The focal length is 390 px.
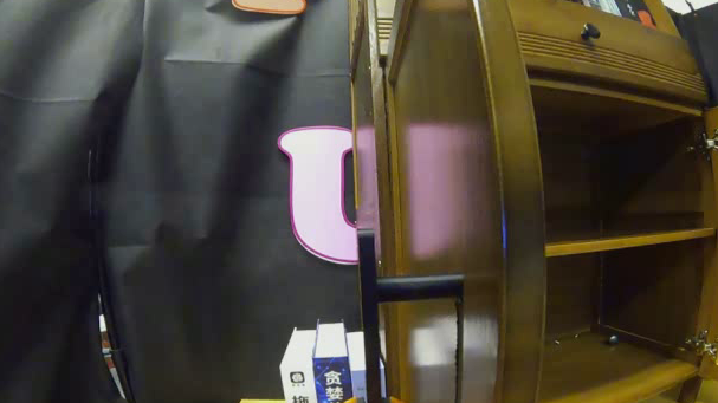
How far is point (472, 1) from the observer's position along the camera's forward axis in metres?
0.133

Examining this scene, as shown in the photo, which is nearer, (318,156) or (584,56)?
(584,56)

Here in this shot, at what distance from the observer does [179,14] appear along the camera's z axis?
22.51 inches

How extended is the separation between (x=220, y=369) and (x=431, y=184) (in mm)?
584

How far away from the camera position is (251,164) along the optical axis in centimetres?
63.7

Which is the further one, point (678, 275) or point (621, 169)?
point (621, 169)

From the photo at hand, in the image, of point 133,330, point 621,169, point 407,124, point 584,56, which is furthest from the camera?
point 621,169

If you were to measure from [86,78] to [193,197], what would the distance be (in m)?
0.275

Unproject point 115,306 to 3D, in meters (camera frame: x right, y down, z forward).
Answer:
(-0.359, 0.167, 0.450)

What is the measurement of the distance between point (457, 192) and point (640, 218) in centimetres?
63.3

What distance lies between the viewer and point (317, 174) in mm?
686

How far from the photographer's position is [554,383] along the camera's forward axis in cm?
51.9

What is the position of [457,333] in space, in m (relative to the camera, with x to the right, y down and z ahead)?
(0.045, 0.068, 0.158)

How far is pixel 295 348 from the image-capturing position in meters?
0.391

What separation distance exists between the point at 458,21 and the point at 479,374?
17.2cm

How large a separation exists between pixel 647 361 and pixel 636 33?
0.635 meters

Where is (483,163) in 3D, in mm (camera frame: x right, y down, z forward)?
(47, -17, 137)

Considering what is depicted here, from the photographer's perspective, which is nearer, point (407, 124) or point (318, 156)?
point (407, 124)

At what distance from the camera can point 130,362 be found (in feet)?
1.498

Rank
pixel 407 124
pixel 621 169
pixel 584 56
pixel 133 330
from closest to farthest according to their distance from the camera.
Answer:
1. pixel 407 124
2. pixel 584 56
3. pixel 133 330
4. pixel 621 169

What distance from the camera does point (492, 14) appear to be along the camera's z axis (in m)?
0.132

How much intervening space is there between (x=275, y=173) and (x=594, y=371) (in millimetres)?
716

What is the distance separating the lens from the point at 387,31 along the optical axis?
0.349m
